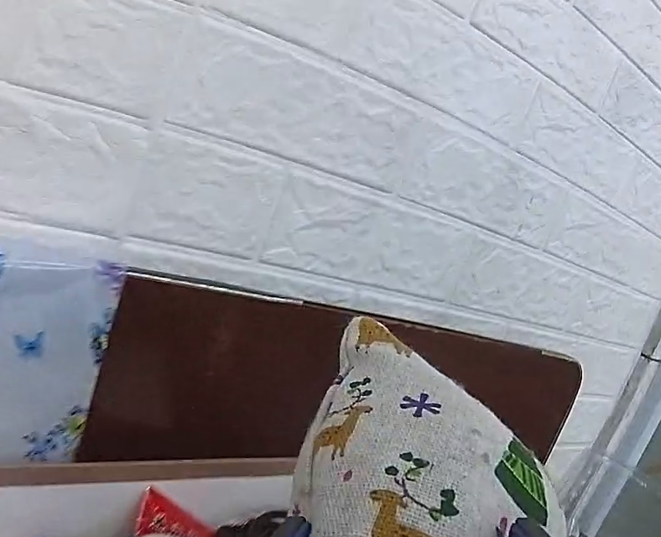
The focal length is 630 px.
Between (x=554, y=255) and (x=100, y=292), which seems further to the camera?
(x=554, y=255)

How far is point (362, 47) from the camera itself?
437 millimetres

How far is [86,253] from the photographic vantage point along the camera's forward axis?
385mm

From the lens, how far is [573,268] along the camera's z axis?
646mm

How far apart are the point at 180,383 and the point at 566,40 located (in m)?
0.447

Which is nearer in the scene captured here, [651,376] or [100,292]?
[100,292]

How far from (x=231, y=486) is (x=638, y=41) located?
58.5 cm

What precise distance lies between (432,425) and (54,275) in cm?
27.6

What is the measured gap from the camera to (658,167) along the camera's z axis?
666mm

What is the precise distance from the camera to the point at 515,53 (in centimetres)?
50.5

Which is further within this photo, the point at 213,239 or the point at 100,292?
the point at 213,239

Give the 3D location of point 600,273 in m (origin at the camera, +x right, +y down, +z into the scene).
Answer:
(0.310, -0.002, 0.674)

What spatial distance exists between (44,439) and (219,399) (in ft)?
0.419

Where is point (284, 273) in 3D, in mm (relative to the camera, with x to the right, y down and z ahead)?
(-34, 3, 470)

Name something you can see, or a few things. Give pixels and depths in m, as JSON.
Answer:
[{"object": "brown cardboard box", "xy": [84, 483], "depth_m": 0.368}, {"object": "stuffed cloth bag", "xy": [411, 508], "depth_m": 0.135}, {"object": "dark brown board", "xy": [252, 373], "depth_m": 0.439}]

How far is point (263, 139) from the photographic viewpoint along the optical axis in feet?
1.395

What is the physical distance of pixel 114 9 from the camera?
0.343 m

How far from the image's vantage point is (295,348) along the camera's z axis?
45.1 centimetres
